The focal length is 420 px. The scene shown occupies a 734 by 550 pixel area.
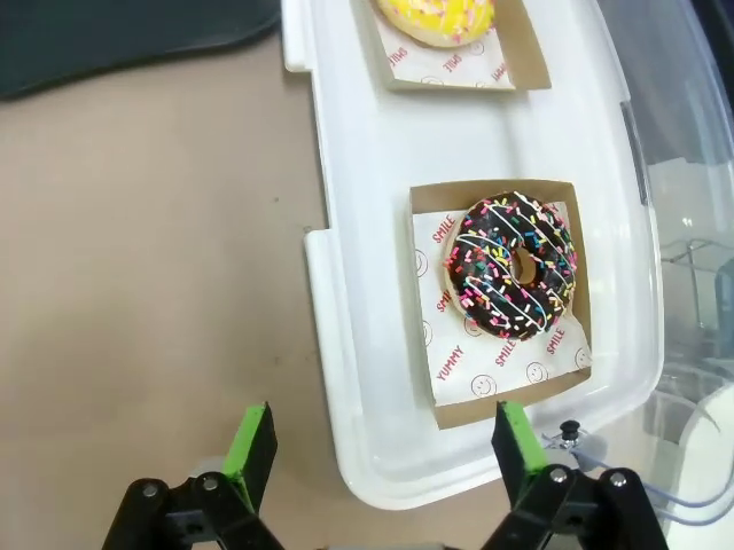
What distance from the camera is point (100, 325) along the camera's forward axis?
8.22 inches

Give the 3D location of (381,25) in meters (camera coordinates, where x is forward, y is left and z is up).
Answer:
(0.248, -0.009, 0.178)

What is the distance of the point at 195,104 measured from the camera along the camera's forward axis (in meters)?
0.224

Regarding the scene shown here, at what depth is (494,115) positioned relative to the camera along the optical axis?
27.7 cm

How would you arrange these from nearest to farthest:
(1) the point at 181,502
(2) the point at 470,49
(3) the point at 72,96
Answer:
(1) the point at 181,502 < (3) the point at 72,96 < (2) the point at 470,49

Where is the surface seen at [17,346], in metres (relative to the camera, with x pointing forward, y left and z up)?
(0.191, 0.219, -0.039)

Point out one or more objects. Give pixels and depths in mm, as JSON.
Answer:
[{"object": "brown cardboard holder", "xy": [494, 193], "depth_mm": 247}, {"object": "black tray", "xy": [114, 36], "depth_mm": 204}, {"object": "yellow donut", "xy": [440, 17], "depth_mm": 229}, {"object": "sprinkled chocolate donut", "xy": [513, 266], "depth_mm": 256}, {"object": "white display tray", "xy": [354, 288], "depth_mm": 245}]

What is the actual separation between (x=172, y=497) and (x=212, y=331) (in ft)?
0.494

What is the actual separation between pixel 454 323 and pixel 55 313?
0.254m

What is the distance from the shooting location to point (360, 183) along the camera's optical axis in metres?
0.247

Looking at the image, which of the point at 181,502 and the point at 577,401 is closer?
the point at 181,502

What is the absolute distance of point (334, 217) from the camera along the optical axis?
0.740ft

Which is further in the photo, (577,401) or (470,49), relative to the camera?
(577,401)

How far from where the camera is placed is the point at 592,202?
0.994ft

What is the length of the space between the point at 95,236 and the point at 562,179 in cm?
33.0

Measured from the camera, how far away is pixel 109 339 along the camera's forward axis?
21.0cm

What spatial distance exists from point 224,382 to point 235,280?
6.1 centimetres

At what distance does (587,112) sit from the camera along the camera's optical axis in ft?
0.997
